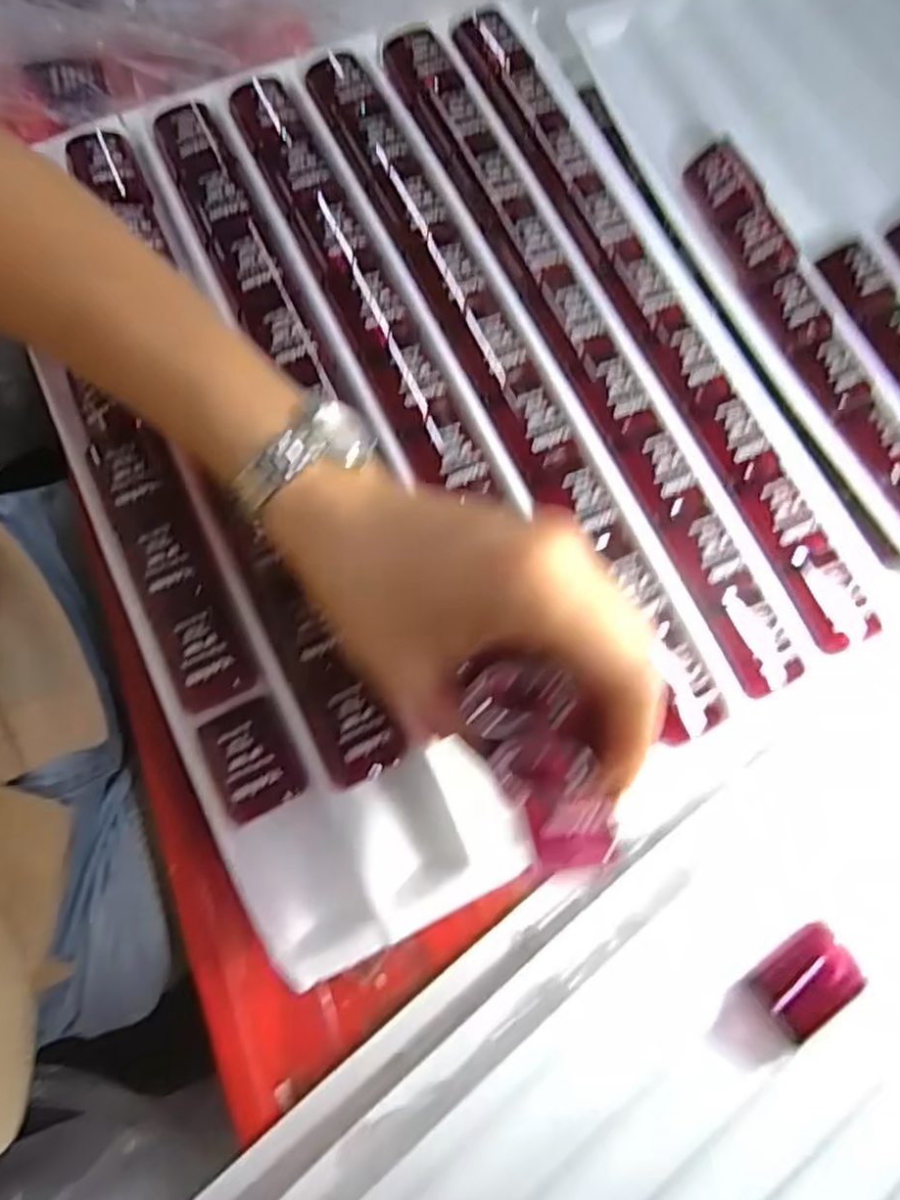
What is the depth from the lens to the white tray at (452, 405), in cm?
32.9
